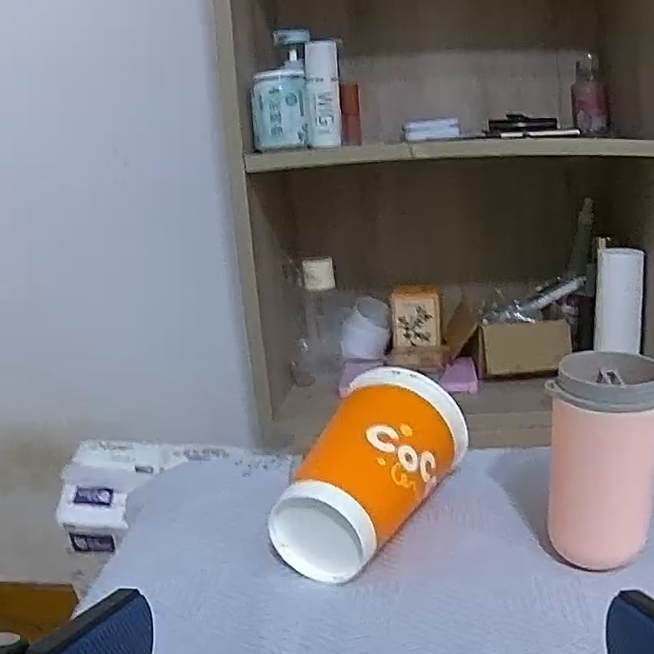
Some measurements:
For a vector drawn from the orange paper cup at (373, 472) to the pink cup at (606, 463) in image coordinates, does its horizontal component point left or right?
=> right
Which direction should a lid resting on the orange paper cup at (373, 472) be shifted in the image to cover the pink cup at (606, 463) instead, right or left?
=> right
